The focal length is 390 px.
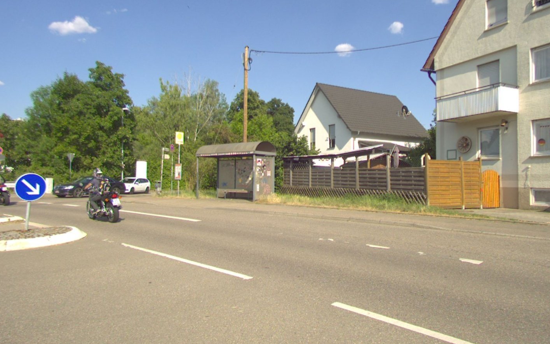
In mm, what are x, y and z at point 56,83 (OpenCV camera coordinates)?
(-21061, -8326, 38490)

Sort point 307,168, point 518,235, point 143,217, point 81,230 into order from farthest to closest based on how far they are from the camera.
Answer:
point 307,168
point 143,217
point 81,230
point 518,235

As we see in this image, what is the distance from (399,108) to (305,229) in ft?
111

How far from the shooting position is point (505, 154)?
50.3 feet

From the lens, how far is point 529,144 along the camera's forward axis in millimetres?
14330

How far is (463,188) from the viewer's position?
14710 millimetres

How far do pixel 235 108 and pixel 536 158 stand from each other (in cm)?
6818

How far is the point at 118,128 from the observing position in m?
39.8

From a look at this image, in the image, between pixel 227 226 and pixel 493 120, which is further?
pixel 493 120

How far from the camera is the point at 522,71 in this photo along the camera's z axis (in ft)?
47.8

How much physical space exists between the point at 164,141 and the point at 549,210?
55.7 meters

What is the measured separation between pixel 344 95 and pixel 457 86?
20.8 metres

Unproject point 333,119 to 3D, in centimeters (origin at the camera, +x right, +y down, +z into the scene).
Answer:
(548, -474, 3550)

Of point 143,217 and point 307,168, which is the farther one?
point 307,168

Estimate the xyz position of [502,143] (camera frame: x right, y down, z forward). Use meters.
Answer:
(9.32, -1.15, 15.43)

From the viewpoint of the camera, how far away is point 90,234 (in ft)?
33.0

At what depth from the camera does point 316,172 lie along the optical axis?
1998cm

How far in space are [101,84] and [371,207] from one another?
3472cm

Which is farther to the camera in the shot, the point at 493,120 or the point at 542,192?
the point at 493,120

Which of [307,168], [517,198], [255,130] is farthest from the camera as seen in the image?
[255,130]

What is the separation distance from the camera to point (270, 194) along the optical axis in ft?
59.4

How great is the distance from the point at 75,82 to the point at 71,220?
31.4 m

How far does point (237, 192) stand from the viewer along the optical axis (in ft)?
63.5
